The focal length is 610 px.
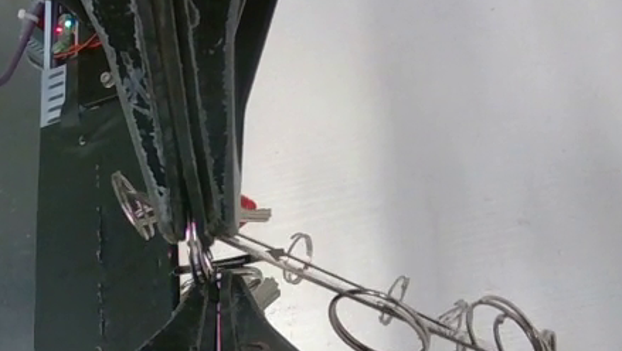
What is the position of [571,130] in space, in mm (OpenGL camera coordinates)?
(149, 25, -380)

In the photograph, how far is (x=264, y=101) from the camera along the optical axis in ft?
1.49

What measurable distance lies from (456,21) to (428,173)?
10.5 cm

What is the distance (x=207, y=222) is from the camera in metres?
0.12

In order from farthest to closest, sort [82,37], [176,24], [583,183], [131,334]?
[82,37] > [131,334] > [583,183] > [176,24]

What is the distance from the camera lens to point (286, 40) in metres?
0.46

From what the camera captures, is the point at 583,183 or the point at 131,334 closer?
the point at 583,183

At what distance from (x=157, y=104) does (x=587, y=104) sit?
333 millimetres

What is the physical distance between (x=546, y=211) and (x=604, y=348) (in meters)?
0.08

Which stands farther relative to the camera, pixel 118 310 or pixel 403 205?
pixel 118 310

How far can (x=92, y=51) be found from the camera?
20.39 inches

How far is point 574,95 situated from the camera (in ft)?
1.26

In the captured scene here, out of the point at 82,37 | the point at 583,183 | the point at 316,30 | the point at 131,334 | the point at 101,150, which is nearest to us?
the point at 583,183

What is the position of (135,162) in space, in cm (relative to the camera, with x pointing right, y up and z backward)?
(-14.0, 1.1, -47.5)

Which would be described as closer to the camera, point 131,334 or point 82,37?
point 131,334

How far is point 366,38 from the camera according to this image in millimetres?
443

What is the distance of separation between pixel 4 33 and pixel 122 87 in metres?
0.56

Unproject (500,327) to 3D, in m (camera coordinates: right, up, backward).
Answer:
(0.106, -0.086, -0.357)

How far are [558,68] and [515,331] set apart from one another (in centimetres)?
16.0

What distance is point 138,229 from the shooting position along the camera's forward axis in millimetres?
428

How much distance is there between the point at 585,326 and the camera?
1.130 ft

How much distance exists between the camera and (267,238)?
419 millimetres

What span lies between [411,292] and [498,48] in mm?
163
